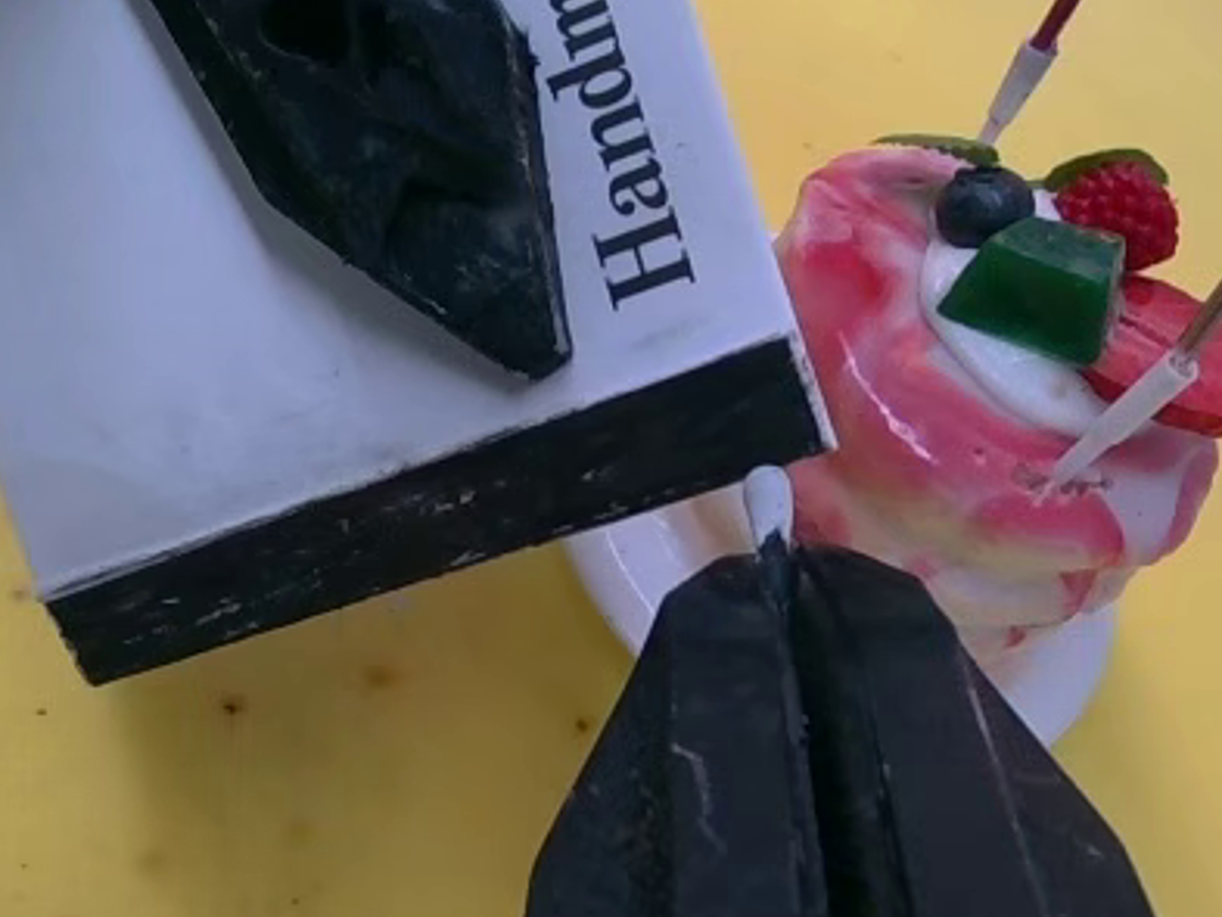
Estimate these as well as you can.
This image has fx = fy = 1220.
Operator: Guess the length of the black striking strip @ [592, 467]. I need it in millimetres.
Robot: 80 mm end to end.
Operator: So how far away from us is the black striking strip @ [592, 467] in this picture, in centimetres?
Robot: The depth is 11.6 cm.
